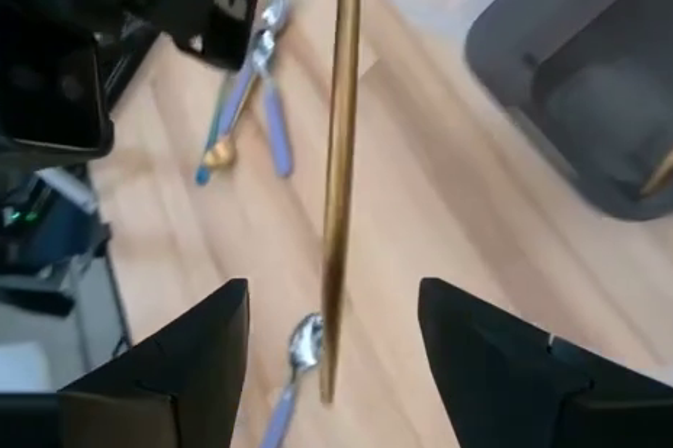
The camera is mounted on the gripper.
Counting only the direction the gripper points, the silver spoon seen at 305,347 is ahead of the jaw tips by 25.8 cm.
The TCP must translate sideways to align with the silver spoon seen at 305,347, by 0.2 cm to the left.
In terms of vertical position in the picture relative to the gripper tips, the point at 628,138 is further up.
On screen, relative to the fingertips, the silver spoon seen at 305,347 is lower.
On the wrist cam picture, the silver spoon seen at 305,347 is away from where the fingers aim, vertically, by 20.5 cm down.
